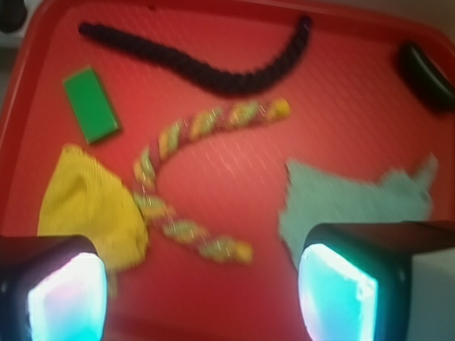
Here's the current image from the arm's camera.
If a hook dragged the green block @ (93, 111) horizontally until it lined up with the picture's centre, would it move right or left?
right
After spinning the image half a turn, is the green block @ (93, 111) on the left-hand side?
no
